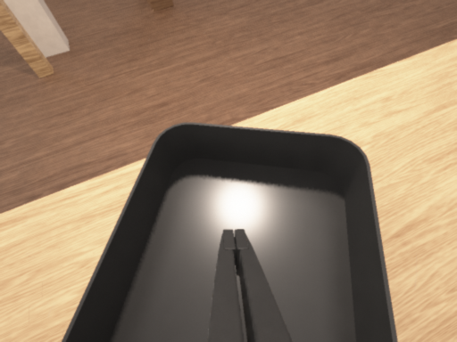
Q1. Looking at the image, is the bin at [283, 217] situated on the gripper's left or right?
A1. Right.

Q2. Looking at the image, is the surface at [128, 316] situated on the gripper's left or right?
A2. Left.

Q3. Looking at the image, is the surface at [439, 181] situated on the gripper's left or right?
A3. Right.

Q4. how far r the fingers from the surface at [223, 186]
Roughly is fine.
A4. 17 centimeters.

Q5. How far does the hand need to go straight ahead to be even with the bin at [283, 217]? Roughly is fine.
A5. 12 centimeters.

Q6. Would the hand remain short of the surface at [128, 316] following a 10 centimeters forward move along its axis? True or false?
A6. False.

